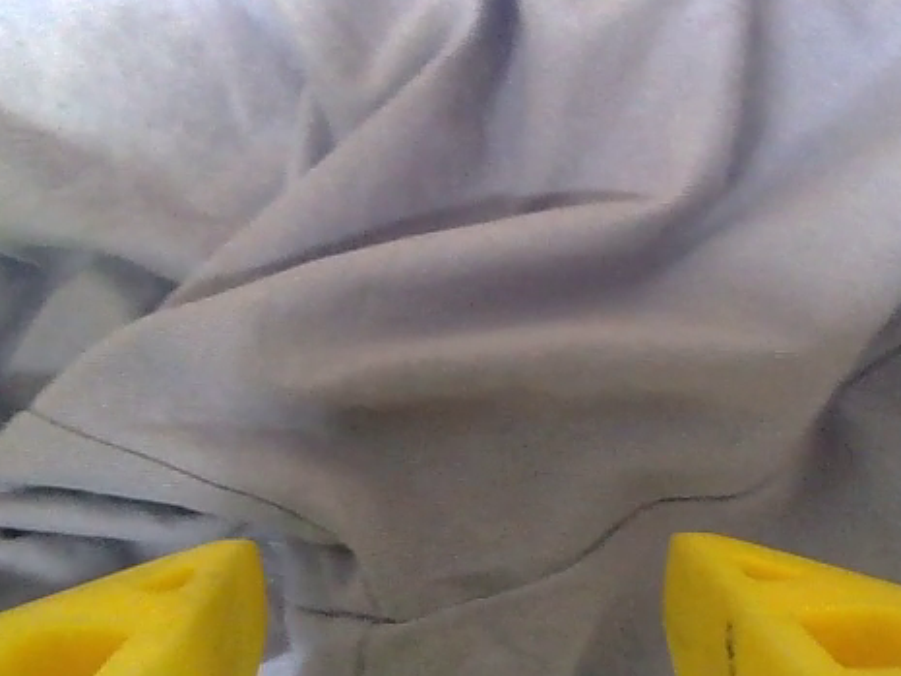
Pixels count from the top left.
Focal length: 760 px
Suppose you drive the end effector forward by 14 centimeters. Would you still come up short of the fabric at x=590, y=179? True or false?
Answer:
False
Which way and how far, horizontally and vertically, to line the fingers up with the fabric at x=590, y=179? (Unit: centimeters) Round it.
Answer:
Right: 2 centimeters, then up: 3 centimeters
